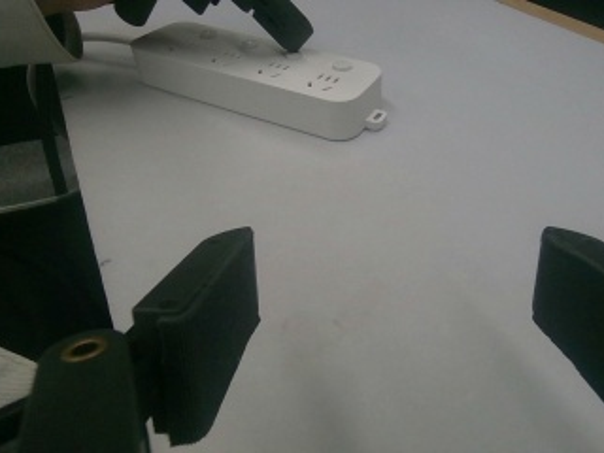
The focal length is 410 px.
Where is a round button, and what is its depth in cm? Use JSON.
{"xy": [342, 65], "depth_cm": 30.6}
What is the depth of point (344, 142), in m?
0.289
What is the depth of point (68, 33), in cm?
32.1
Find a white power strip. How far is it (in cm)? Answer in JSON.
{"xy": [310, 89], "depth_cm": 28.1}
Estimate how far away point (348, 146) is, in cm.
28.5
